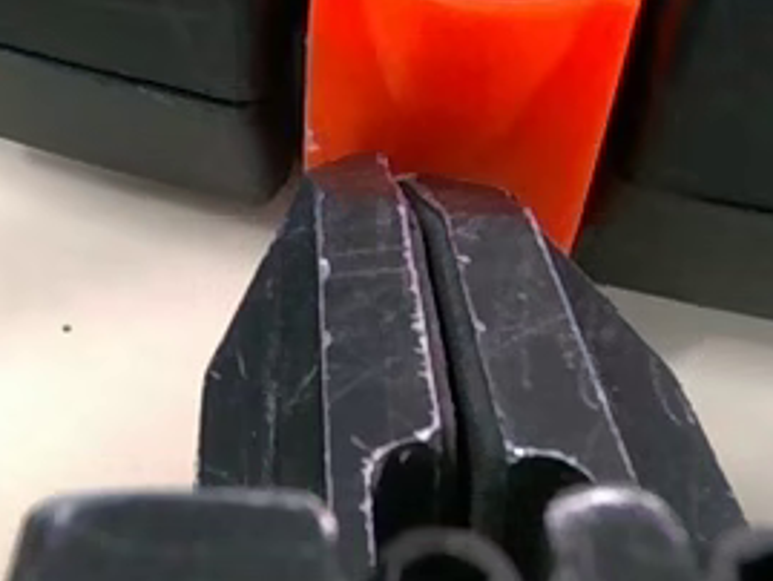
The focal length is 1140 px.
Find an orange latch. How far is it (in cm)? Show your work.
Position in the image: (472, 44)
Edge pixels: (307, 38), (615, 93)
Size in the image = √((615 - 307)² + (93 - 38)²) = 313 px
True size ≈ 2.7 cm
Depth = focal length × true size / size in the image = 1140 × 2.7 / 313 = 9.8 cm
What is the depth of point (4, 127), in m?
0.14
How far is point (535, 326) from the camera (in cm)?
6.9
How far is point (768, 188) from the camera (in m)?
0.10
